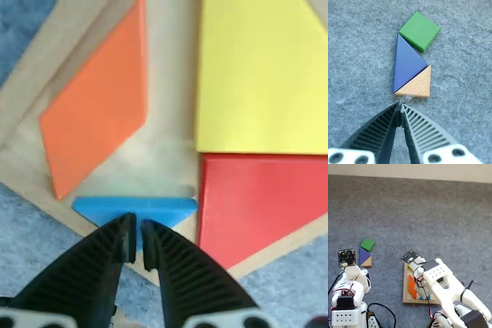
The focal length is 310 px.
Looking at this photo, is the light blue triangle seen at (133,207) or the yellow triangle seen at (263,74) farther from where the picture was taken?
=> the light blue triangle
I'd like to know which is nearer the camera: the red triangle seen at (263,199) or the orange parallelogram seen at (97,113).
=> the orange parallelogram
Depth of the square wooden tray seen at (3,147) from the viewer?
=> approx. 4.5 inches
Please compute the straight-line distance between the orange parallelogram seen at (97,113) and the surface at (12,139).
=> approx. 1.4 inches
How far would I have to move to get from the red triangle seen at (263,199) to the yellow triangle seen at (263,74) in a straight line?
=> approx. 2.0 inches
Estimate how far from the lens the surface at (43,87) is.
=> approx. 3.9 inches
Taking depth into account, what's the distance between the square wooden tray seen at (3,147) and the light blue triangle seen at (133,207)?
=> approx. 2.2 inches
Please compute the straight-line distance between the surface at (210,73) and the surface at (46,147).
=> approx. 2.5 inches
